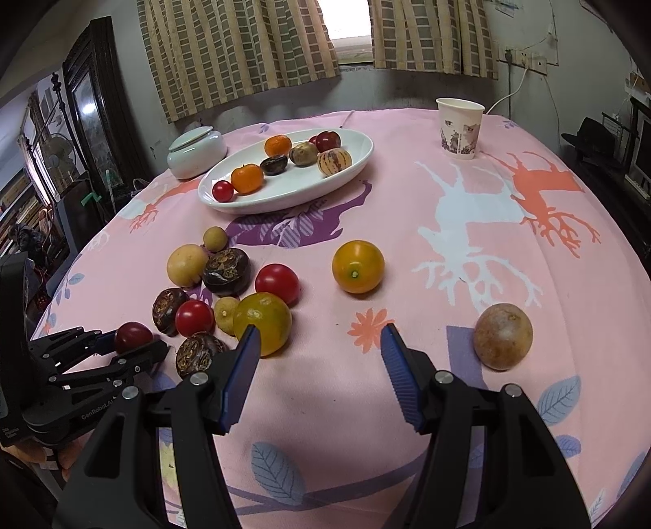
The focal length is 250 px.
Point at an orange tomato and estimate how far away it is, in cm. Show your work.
Pixel: (358, 263)
Endpoints: (358, 240), (358, 293)
Size in the image = 293 - 240 = 53 px
Real size ≈ 3.6 cm
Depth = focal length * real size / size in the image = 250 * 3.6 / 53 = 17.0 cm
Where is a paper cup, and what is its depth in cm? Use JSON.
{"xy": [459, 116], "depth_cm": 25.1}
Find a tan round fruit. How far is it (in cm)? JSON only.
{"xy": [503, 338], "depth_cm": 10.9}
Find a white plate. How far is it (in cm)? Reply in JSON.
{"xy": [269, 199], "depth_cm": 23.8}
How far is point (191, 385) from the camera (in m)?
0.069
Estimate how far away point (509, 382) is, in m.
0.110
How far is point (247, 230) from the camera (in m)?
0.265
